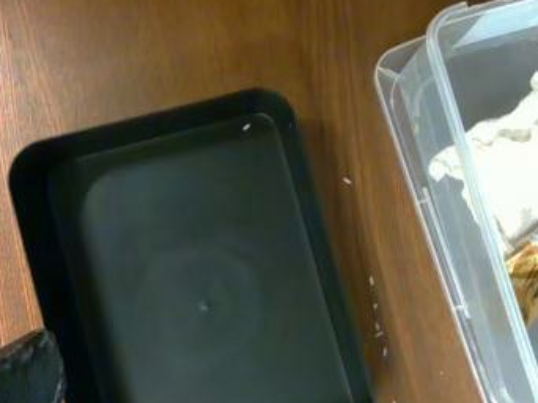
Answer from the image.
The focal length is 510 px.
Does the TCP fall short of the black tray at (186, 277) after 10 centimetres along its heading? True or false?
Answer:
True
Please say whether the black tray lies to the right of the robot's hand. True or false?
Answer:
False
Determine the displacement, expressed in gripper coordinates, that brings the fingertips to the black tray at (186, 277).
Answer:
9.3 centimetres left, then 15.4 centimetres down, then 22.4 centimetres forward
